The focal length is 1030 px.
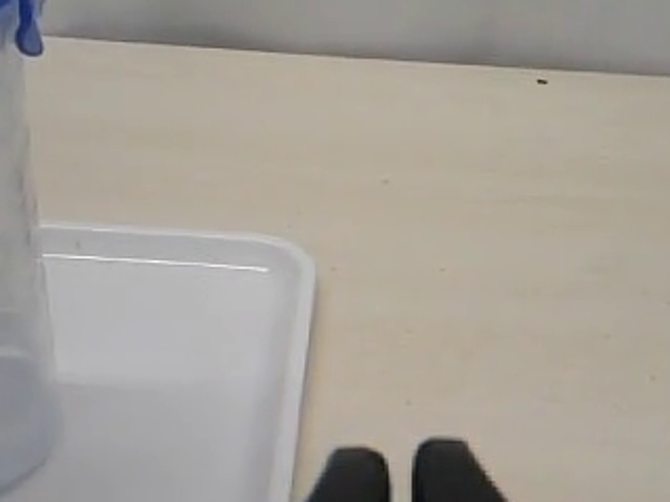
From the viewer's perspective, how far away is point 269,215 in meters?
0.51

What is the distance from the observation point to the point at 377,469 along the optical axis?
108mm

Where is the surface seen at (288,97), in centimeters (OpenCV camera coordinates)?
(-2.8, -9.2, 62.5)

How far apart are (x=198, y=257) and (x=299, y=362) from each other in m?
0.10

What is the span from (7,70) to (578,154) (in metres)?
0.37

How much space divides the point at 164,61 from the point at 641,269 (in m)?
0.33

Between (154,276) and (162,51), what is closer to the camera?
(154,276)

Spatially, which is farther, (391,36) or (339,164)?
(391,36)

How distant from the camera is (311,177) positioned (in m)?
0.55

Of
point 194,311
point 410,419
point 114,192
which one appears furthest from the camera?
point 114,192

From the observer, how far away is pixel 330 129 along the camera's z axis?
592 mm

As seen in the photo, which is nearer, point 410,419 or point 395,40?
point 410,419

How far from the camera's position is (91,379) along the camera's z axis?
0.40m

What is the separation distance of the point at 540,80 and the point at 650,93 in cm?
6.8

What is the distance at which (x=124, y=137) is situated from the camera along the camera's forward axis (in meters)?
0.57

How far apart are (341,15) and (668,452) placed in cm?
39.6

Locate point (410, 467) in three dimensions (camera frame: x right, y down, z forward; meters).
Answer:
(0.008, 0.024, 0.112)

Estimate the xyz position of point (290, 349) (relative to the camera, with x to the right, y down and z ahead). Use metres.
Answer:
(-0.017, 0.039, 0.406)

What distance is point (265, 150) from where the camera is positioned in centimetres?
56.8

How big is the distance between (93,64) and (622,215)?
339mm

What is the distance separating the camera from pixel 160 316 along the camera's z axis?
0.44 metres

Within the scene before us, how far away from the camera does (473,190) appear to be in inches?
21.22

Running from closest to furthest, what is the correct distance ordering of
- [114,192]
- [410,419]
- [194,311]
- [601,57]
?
[410,419]
[194,311]
[114,192]
[601,57]
